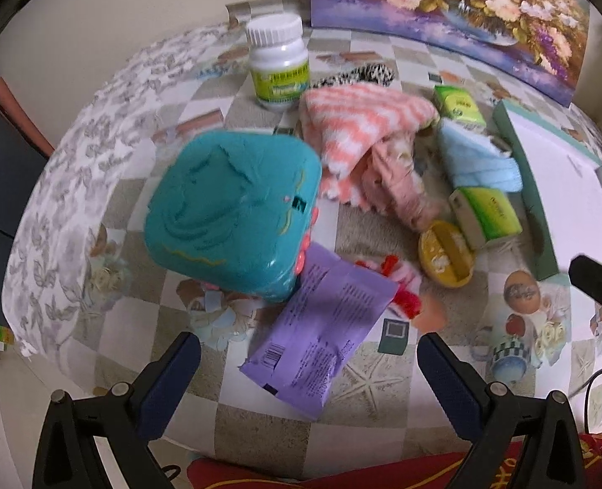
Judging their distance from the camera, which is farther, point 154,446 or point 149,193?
point 149,193

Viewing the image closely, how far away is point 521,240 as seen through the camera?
0.18m

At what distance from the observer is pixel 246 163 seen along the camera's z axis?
11.5 centimetres

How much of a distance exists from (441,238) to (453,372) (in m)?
0.12

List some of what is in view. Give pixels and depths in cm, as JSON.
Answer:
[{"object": "pale floral cloth", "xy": [396, 183], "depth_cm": 15.5}]

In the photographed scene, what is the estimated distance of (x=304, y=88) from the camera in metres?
0.23

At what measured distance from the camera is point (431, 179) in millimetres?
209

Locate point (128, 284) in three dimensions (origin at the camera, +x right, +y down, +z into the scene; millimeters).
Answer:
(-158, 33, 194)

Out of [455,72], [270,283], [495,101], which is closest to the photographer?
[270,283]

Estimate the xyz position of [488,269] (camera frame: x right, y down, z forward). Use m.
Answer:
(0.159, 0.019, 0.174)

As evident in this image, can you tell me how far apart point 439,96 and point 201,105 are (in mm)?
288

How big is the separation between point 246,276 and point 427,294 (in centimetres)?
13.9

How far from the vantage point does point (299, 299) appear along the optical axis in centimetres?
15.3

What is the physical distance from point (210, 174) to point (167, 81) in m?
0.36

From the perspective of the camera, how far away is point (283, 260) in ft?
0.34

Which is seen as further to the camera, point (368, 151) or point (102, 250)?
point (102, 250)

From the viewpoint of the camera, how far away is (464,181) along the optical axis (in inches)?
7.43

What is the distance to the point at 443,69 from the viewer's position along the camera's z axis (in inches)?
11.11
